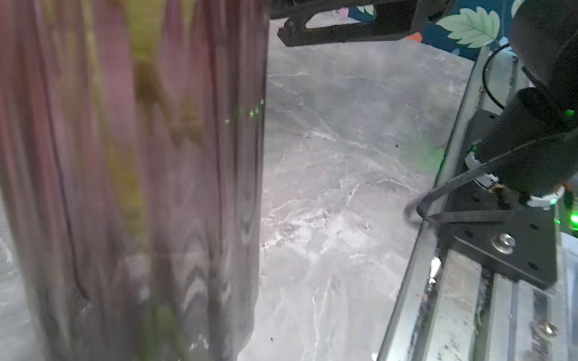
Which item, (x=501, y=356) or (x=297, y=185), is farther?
(x=297, y=185)

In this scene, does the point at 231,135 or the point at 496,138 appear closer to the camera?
the point at 231,135

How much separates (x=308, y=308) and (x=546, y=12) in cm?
22.2

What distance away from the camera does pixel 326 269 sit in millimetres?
226

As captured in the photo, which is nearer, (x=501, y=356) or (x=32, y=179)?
(x=32, y=179)

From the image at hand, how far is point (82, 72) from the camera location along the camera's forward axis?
0.07m

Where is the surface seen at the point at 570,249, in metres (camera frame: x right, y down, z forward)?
(0.198, 0.048, 0.286)

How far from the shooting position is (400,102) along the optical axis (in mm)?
404

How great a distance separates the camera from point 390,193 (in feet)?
0.97

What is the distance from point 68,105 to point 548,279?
289mm

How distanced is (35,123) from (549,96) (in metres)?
0.29

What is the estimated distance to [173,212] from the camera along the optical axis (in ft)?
0.29

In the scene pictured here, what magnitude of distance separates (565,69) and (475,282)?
0.13 meters

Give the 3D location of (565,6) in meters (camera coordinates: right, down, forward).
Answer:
(0.154, -0.091, 0.236)

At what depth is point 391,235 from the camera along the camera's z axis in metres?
0.26

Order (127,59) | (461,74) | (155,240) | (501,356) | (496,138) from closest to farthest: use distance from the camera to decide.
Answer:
1. (127,59)
2. (155,240)
3. (501,356)
4. (496,138)
5. (461,74)

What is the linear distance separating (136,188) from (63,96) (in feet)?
0.08

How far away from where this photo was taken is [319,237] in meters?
0.24

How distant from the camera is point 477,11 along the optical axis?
55.6 cm

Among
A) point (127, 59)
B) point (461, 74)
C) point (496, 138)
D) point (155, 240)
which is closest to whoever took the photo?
point (127, 59)

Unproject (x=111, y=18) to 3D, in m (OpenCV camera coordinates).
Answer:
(-0.036, -0.030, 0.065)

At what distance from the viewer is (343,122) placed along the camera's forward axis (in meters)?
0.35

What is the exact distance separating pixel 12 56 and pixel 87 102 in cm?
1.7
